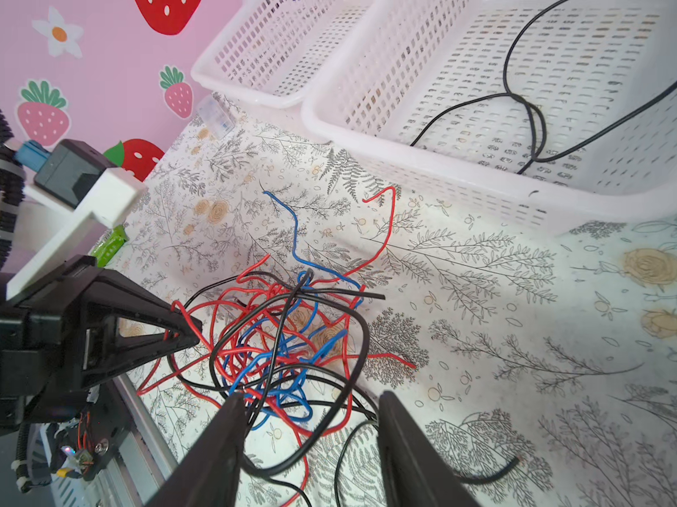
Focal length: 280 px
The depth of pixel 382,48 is 302mm.
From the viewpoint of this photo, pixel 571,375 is 217mm away.
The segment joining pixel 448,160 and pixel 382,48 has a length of 185mm.
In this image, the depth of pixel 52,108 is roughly 430mm.
